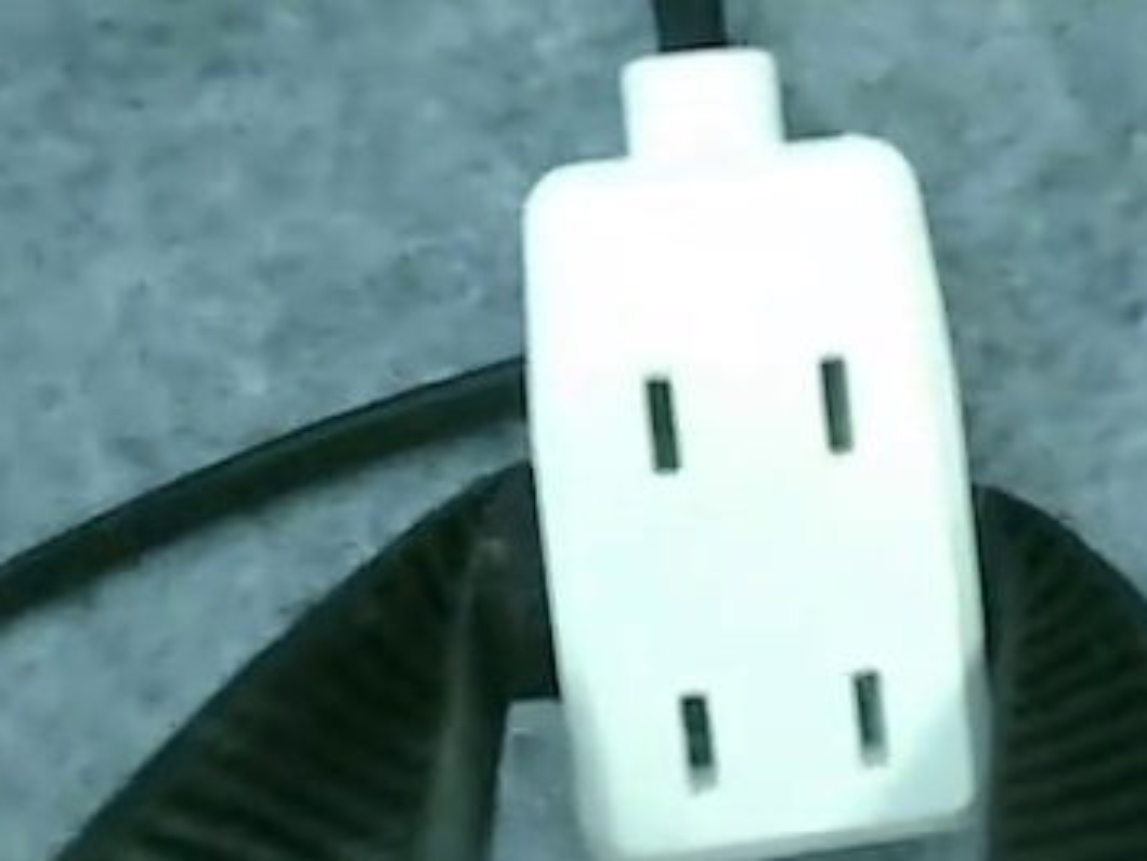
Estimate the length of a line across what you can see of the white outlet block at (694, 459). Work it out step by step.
Real span ≈ 3.3 cm
Edges: (533, 479), (962, 427)
Span in the image = √((962 − 533)² + (479 − 427)²) = 432 px
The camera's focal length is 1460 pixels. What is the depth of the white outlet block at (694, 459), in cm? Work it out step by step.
Distance from the camera = focal length × real span / span in the image = 1460 × 3.3 / 432 = 11.2 cm
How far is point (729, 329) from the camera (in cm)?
11.0
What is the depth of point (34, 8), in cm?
14.9
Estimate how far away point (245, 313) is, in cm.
15.5
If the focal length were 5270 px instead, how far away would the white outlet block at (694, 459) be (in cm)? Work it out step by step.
Distance from the camera = focal length × real span / span in the image = 5270 × 3.3 / 432 = 40.3 cm
